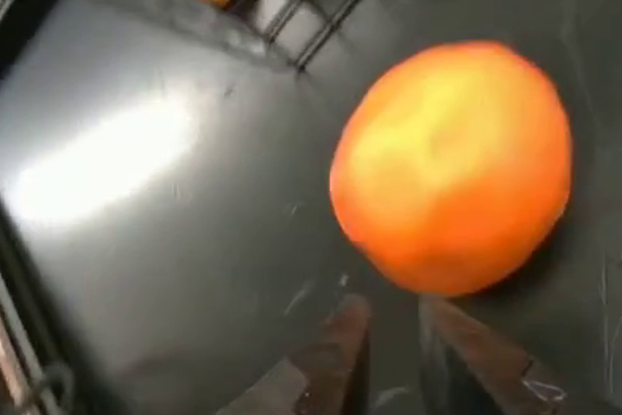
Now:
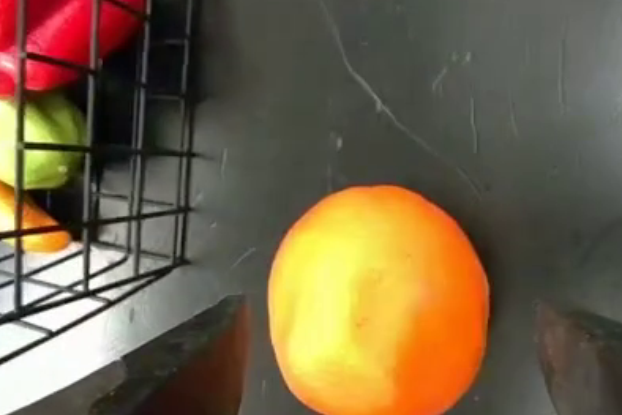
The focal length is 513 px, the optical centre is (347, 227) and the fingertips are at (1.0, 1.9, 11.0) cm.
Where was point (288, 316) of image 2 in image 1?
[375, 109]
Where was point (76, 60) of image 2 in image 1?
out of view
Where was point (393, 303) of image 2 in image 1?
[478, 139]
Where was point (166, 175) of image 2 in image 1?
out of view
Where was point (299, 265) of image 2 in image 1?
[408, 77]
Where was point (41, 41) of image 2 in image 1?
out of view
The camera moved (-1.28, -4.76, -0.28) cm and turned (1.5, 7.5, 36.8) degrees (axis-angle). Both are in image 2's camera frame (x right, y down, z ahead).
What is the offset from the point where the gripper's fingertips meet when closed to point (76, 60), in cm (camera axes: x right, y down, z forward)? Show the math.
Match in image 1: out of view, so can't triangulate
Estimated depth ≈ 20.5 cm
Right of the camera = (x - centre x) · depth / focal length = (76 - 347) · 20.5 / 513 = -10.8 cm
Down from the camera = (y - centre y) · depth / focal length = (60 - 227) · 20.5 / 513 = -6.7 cm
Offset = (right, down, depth) - fingertips = (-10.8, -6.7, 20.5) - (1.0, 1.9, 11.0) = (-11.8, -8.6, 9.5) cm
Between the fingers? no
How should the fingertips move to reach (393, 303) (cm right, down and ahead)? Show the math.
Match in image 1: (478, 139)
Lens distortion: small
With the camera's turn undone = (478, 139) rotated by (-1.5, -7.5, -36.8) degrees = (340, 114)
Parallax in y = 114 - 303 = -189 px
Pixels from centre = 114 - 227 = -113 px
Depth = (focal length · move down - pixels from centre · move ahead) / parallax = (513 · (-4.76) - (-113) · (-0.28)) / (-189) = (-2441.88 - 31.64) / (-189) = -2473.52 / (-189) = 13.1 cm
Right of the camera = (x - centre x) · depth / focal length = (393 - 347) · 13.1 / 513 = 1.2 cm
Down from the camera = (y - centre y) · depth / focal length = (303 - 227) · 13.1 / 513 = 1.9 cm
Offset = (right, down, depth) - fingertips = (1.2, 1.9, 13.1) - (1.0, 1.9, 11.0) = (0.2, 0.0, 2.1) cm
Between the fingers? no
